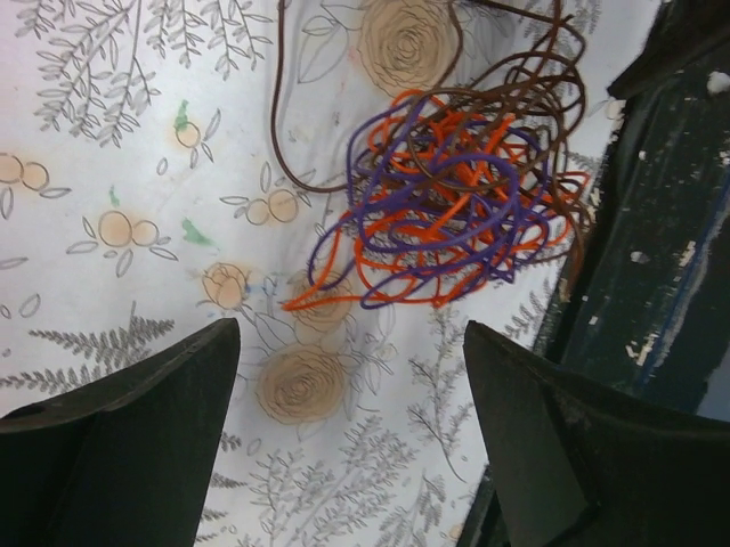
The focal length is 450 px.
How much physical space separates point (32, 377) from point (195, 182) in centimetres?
9.6

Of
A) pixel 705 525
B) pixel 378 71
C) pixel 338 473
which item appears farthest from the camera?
pixel 338 473

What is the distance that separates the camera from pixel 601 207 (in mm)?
222

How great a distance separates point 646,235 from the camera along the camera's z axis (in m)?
0.233

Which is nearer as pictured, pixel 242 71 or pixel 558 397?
pixel 558 397

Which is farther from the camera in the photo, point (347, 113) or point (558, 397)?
point (347, 113)

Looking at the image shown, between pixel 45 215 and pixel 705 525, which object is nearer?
pixel 705 525

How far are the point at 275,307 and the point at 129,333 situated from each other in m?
0.057

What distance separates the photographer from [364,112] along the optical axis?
0.172 metres

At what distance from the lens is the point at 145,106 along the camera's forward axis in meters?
0.151

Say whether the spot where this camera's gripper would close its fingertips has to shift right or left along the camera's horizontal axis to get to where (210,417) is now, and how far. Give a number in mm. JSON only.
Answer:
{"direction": "left", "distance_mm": 38}

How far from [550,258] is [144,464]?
7.64 inches

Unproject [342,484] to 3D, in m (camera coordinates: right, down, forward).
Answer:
(-0.007, 0.103, 0.221)

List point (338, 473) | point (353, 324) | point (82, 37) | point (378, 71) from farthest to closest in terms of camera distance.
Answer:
point (338, 473) > point (353, 324) > point (378, 71) > point (82, 37)

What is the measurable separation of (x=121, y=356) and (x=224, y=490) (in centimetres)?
8.0

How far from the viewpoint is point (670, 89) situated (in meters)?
0.212

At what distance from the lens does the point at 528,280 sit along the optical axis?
0.217 metres

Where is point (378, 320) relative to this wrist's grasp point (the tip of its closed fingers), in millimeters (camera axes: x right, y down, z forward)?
(11, 1, 51)

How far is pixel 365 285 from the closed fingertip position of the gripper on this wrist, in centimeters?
4.6

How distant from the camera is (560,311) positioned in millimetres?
234

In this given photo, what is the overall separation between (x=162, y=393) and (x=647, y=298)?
0.254m

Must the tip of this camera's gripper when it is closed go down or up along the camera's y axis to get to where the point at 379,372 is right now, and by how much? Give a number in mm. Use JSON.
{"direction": "down", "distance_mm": 26}

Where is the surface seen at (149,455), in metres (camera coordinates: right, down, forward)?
(-0.039, 0.034, 0.085)

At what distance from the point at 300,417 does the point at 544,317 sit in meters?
0.131

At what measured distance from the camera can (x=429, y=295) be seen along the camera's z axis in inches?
8.02

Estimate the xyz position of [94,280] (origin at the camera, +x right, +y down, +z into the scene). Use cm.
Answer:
(-9.6, 0.1, 16.3)

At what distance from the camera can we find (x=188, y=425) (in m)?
0.104
